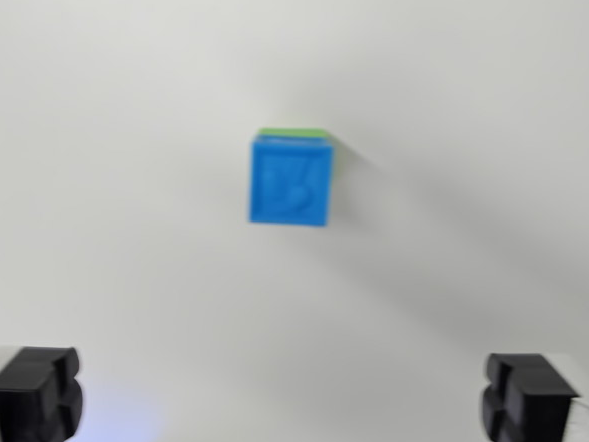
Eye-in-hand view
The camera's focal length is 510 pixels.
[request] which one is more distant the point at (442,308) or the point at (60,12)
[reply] The point at (442,308) is farther.
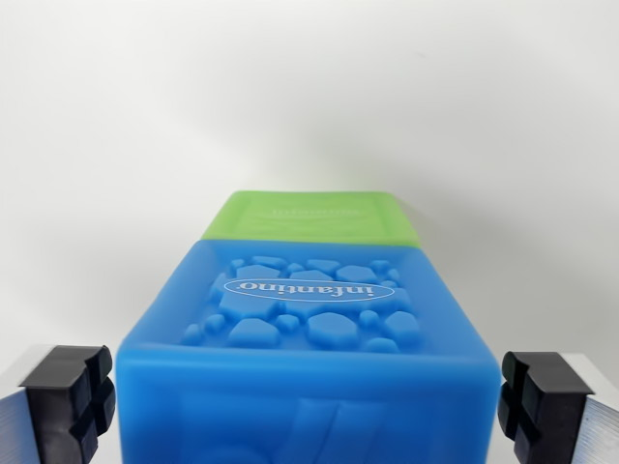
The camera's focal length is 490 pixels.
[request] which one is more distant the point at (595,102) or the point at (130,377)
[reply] The point at (595,102) is farther.
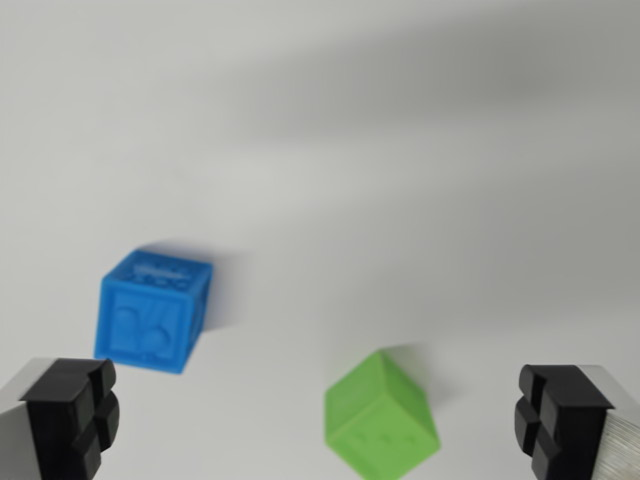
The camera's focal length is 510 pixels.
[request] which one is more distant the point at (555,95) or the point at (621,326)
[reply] The point at (621,326) is farther.
